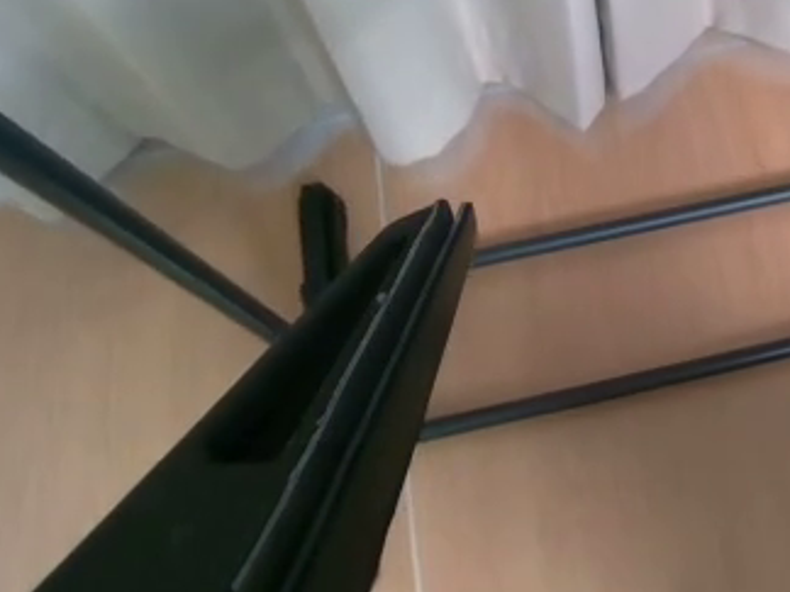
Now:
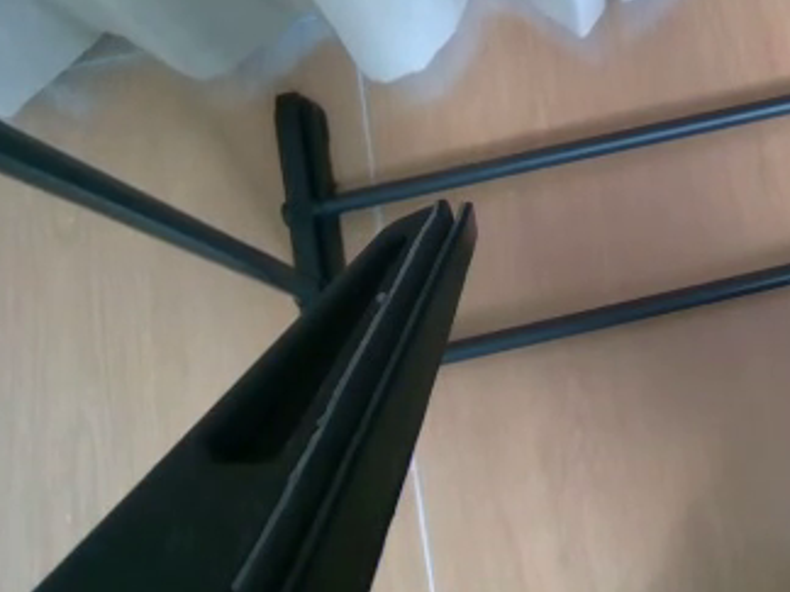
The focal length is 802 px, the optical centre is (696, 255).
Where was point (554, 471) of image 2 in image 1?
[551, 540]
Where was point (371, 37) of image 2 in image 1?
[391, 122]
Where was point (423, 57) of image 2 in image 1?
[437, 144]
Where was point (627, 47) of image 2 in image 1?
[626, 144]
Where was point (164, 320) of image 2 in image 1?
[178, 394]
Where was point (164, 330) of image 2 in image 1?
[177, 403]
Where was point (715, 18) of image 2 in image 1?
[706, 119]
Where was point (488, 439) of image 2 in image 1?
[488, 509]
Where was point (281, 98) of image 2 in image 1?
[306, 188]
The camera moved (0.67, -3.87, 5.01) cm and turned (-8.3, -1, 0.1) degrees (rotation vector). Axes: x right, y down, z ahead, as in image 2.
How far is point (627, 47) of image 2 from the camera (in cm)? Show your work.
Same point in image 1: (626, 144)
Lens distortion: small
Without the rotation = (626, 144) rotated by (8.3, 1, -0.1) degrees = (638, 23)
Shift in y = 23 − 47 = -24 px
Pixels from centre = 23 − 255 = -232 px
Depth = (focal length × move down − pixels from centre × move ahead) / shift = (802 × (-3.87) − (-232) × 5.01) / (-24) = (-3103.74 − (-1162.32)) / (-24) = -1941.42 / (-24) = 80.9 cm
